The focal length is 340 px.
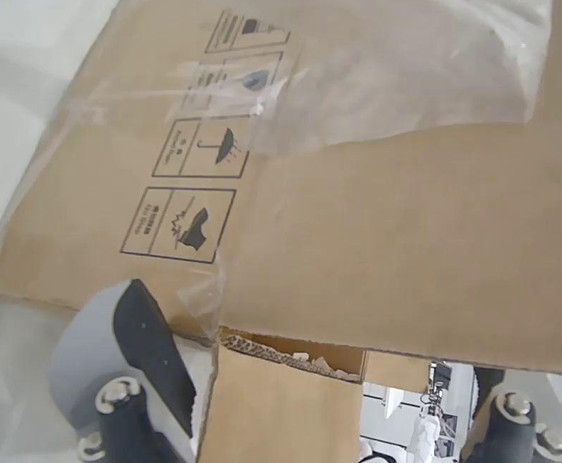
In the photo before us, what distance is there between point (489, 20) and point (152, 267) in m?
0.138

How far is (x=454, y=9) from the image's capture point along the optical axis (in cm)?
8.7

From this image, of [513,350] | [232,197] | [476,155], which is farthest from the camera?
[232,197]

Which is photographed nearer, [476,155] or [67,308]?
[476,155]

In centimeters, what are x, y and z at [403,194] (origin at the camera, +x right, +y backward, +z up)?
(3.5, -9.7, 1.1)

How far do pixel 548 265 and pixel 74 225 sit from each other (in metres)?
0.194

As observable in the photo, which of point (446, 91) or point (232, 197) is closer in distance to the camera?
point (446, 91)

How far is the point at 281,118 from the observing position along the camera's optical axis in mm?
144

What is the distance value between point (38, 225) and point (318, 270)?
163 mm

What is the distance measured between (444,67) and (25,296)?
0.654 feet

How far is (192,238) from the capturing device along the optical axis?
0.464 ft

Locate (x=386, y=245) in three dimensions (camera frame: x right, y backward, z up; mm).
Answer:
(30, -94, -4)

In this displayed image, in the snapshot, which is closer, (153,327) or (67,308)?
(153,327)

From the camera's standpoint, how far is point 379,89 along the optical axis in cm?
11.3

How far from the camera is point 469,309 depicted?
0.240ft

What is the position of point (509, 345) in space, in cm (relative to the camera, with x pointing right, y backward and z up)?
(4.9, -6.4, -2.4)

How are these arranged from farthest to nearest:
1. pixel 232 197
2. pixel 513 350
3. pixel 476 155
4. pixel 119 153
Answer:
1. pixel 119 153
2. pixel 232 197
3. pixel 476 155
4. pixel 513 350

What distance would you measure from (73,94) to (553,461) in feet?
0.948

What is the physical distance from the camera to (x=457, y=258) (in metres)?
0.080

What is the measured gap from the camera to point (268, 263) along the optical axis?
0.383 feet

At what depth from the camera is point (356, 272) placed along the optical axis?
0.313 feet

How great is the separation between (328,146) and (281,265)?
1.79 inches

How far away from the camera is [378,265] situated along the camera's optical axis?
0.092m
